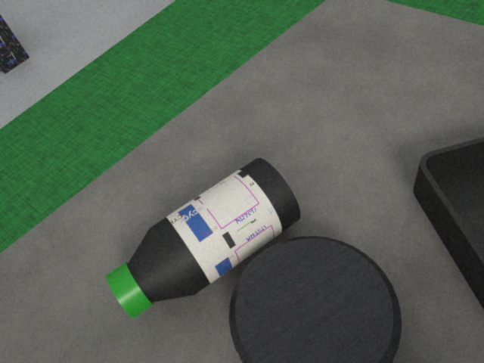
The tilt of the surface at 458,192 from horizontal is 0 deg.
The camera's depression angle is 50 deg.
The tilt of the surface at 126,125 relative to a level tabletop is 0 deg.
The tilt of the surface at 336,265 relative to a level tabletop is 0 deg.
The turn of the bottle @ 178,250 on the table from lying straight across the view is 35 deg.
